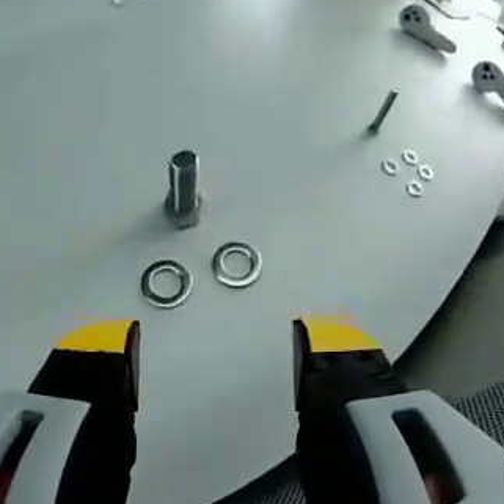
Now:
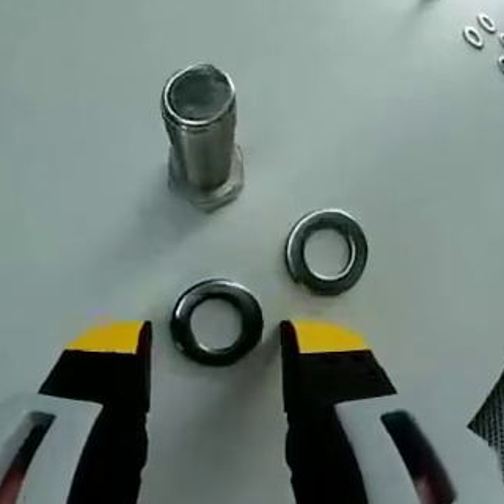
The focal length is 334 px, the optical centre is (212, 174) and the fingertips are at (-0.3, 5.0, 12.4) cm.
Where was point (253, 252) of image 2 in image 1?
[196, 257]
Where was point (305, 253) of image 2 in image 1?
[224, 263]
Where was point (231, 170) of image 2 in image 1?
[194, 207]
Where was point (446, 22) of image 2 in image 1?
[375, 153]
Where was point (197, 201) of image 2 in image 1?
[174, 220]
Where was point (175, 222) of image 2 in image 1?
[155, 231]
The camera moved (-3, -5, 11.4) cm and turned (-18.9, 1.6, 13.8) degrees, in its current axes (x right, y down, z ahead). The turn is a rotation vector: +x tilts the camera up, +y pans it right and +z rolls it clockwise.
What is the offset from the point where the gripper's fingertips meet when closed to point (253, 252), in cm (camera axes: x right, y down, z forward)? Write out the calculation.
Match in image 1: (196, 257)
Lens distortion: small
With the camera's turn undone = (196, 257) rotated by (18.9, -1.6, -13.8) degrees = (194, 149)
Shift in y = 149 − 252 = -103 px
Pixels from centre = 149 − 174 = -25 px
Depth = (focal length × move down − pixels from centre × move ahead) ÷ shift = (334 × (-5) − (-25) × 11.4) ÷ (-103) = (-1670 − (-285)) ÷ (-103) = -1385 ÷ (-103) = 13.4 cm
Right of the camera = (x − centre x) × depth ÷ focal length = (253 − 212) × 13.4 ÷ 334 = 1.6 cm
Down from the camera = (y − centre y) × depth ÷ focal length = (252 − 174) × 13.4 ÷ 334 = 3.1 cm
From the fingertips = (right, down, depth) − fingertips = (1.6, 3.1, 13.4) − (-0.3, 5.0, 12.4) = (1.9, -1.9, 1.0) cm
Between the fingers? no
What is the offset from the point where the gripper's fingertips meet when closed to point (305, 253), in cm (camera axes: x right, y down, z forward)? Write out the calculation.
Match in image 1: (224, 263)
Lens distortion: small
With the camera's turn undone = (224, 263) rotated by (18.9, -1.6, -13.8) degrees = (222, 148)
Shift in y = 148 − 253 = -105 px
Pixels from centre = 148 − 174 = -26 px
Depth = (focal length × move down − pixels from centre × move ahead) ÷ shift = (334 × (-5) − (-26) × 11.4) ÷ (-105) = (-1670 − (-296.4)) ÷ (-105) = -1373.6 ÷ (-105) = 13.1 cm
Right of the camera ≈ 3.8 cm
Down from the camera ≈ 3.2 cm
From the fingertips = (right, down, depth) − fingertips = (3.8, 3.2, 13.1) − (-0.3, 5.0, 12.4) = (4.1, -1.8, 0.7) cm
Between the fingers? no
